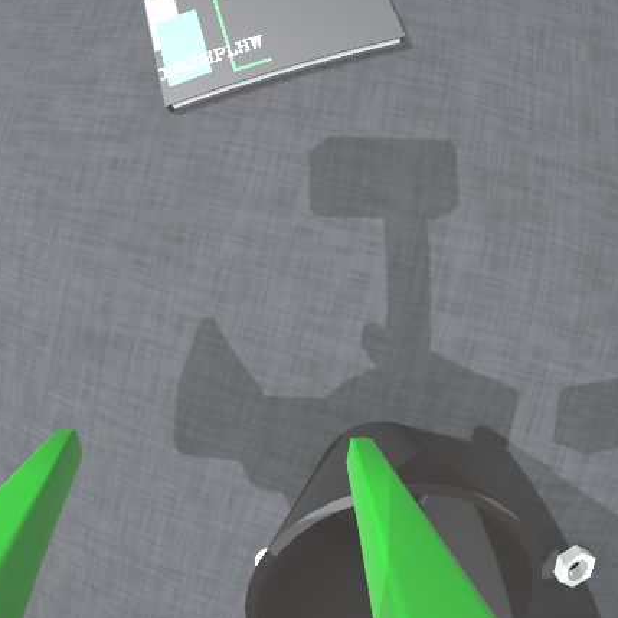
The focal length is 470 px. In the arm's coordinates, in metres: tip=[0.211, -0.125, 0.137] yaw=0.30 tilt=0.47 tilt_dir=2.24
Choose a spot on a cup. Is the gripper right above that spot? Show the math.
Cup: pixel (330, 563)
Where the gripper would land: (280, 369)
Offset right in the image ≈ 0.028 m
Offset up in the image ≈ -0.077 m
Image right, in the arm's axes = (cos(yaw), sin(yaw)) = (cos(0.30), sin(0.30)) = (0.955, 0.296)
Image up, in the arm's axes = (-sin(yaw), cos(yaw)) = (-0.296, 0.955)
Move = offset right × image right + offset up × image up = 0.028 × (0.955, 0.296) + (-0.077) × (-0.296, 0.955) = (0.050, -0.065) m
Goal = tip + move = (0.211, -0.125) + (0.050, -0.065) = (0.261, -0.190) m
Distance to move = √(0.050² + (-0.065)²) = 0.082 m
Lined up (within 0.02 m)? 0.082 ≥ 0.02, so no
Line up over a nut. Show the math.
Nut: pixel (578, 571)
Where the gripper would land: (280, 369)
Offset right in the image ≈ 0.165 m
Offset up in the image ≈ -0.116 m
Image right, in the arm's axes = (cos(yaw), sin(yaw)) = (cos(0.30), sin(0.30)) = (0.955, 0.296)
Image up, in the arm's axes = (-sin(yaw), cos(yaw)) = (-0.296, 0.955)
Move = offset right × image right + offset up × image up = 0.165 × (0.955, 0.296) + (-0.116) × (-0.296, 0.955) = (0.192, -0.062) m
Goal = tip + move = (0.211, -0.125) + (0.192, -0.062) = (0.403, -0.187) m
Distance to move = √(0.192² + (-0.062)²) = 0.202 m
Already lined up (within 0.02 m)? 0.202 ≥ 0.02, so no
